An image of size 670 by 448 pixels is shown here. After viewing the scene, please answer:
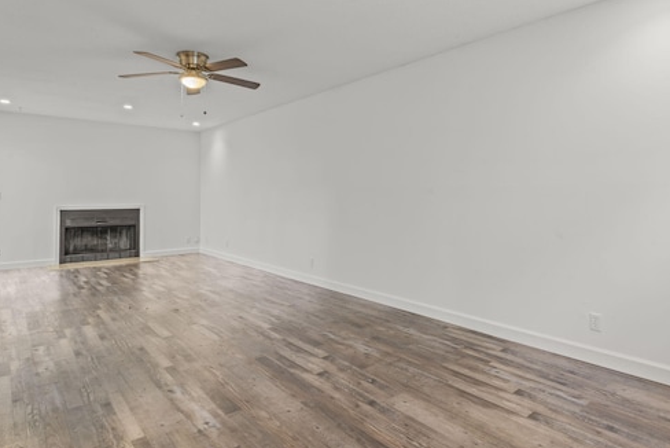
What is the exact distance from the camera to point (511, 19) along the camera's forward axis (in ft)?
10.7

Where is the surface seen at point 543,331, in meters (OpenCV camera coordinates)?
(1.76, 0.91, 3.23)

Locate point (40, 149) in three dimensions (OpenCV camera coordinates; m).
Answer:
(-5.14, -1.30, 7.49)

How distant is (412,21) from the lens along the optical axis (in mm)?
3344

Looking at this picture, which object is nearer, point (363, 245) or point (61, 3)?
point (61, 3)

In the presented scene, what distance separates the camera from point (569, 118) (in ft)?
10.1

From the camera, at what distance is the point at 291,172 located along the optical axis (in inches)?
243

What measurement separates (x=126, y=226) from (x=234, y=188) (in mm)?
2399

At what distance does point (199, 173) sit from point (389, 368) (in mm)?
7338

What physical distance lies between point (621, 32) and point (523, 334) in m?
2.46

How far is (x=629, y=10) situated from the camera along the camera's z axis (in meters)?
2.75

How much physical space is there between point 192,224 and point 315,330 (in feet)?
20.1

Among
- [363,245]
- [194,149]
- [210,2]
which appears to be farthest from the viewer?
[194,149]

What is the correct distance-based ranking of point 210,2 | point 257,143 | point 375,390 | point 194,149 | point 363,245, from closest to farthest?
1. point 375,390
2. point 210,2
3. point 363,245
4. point 257,143
5. point 194,149

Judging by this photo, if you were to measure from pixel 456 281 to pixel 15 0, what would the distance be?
4.28 m

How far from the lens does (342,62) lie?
4.37 meters

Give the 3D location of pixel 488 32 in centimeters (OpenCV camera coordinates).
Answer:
(137, -170, 350)

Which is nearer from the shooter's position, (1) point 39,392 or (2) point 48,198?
(1) point 39,392

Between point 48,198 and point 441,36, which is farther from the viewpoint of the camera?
point 48,198

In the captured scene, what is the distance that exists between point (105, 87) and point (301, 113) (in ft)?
8.39

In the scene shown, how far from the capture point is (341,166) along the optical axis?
527 cm

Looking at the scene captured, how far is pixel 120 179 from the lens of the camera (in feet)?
27.0

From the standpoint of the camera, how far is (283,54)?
13.7 feet
